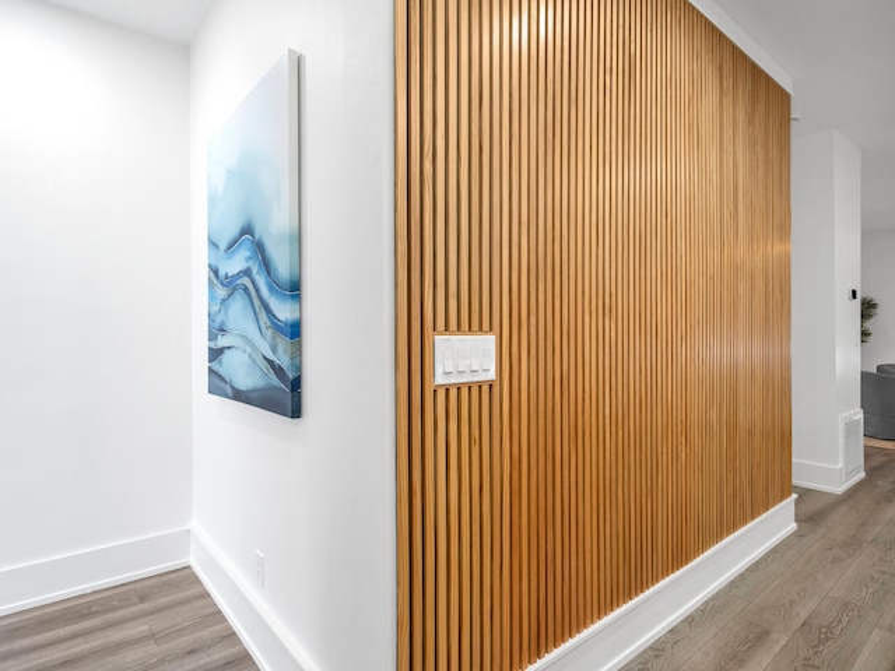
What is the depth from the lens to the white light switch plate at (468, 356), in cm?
140.7
